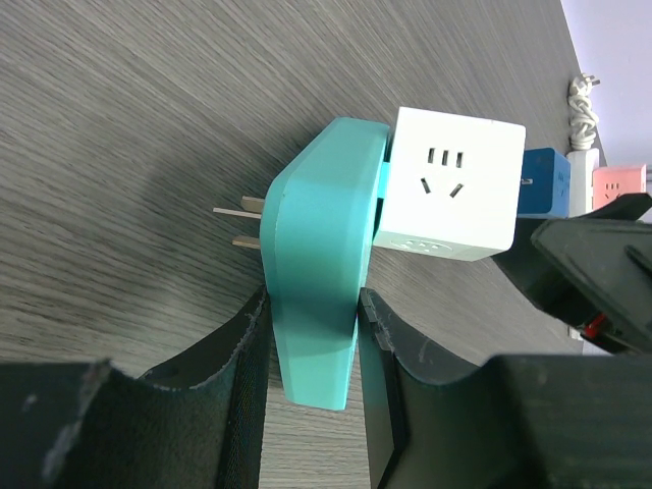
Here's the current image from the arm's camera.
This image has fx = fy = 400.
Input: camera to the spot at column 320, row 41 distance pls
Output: 8.7 in
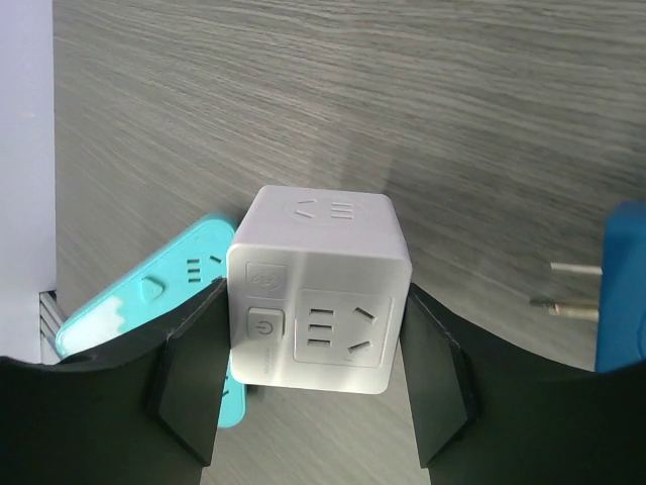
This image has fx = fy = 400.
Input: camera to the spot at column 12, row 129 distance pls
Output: 19.1 in
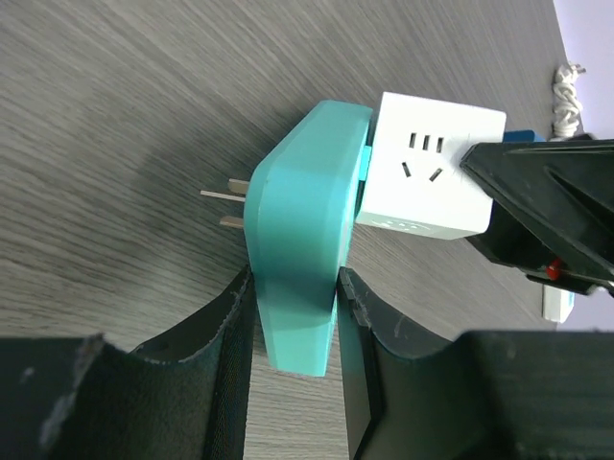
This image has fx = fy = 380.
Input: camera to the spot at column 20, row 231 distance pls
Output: 5.1 in
